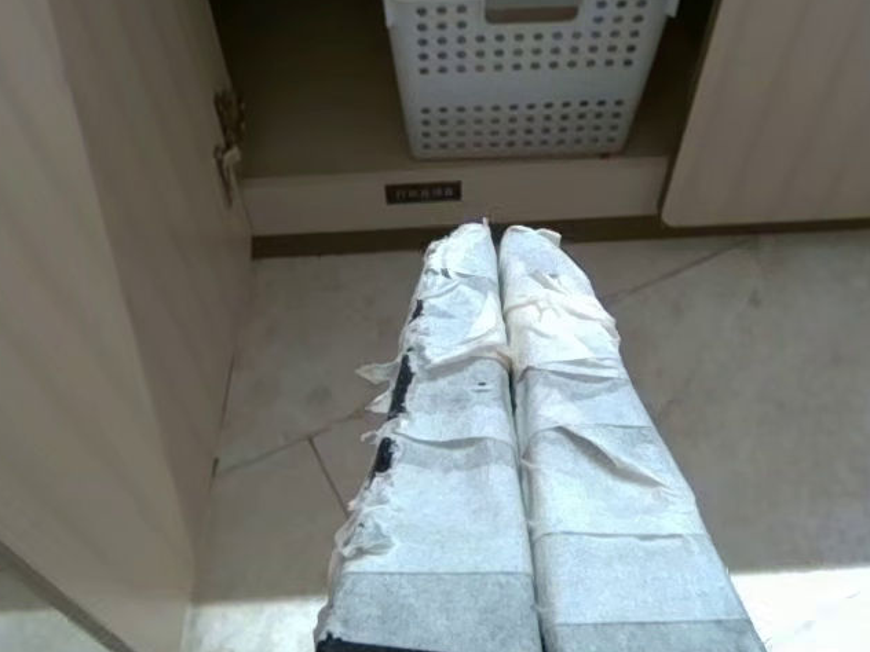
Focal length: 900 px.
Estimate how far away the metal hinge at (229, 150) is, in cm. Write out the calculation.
Physical span ≈ 10.4 cm
Edge pixels: (228, 204), (231, 90)
Span in the image = √((231 - 228)² + (204 - 90)²) = 114 px
Depth = focal length × physical span / span in the image = 900 × 10.4 / 114 = 82.1 cm
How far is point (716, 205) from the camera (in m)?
0.851
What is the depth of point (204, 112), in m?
0.707
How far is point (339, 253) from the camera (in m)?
0.928
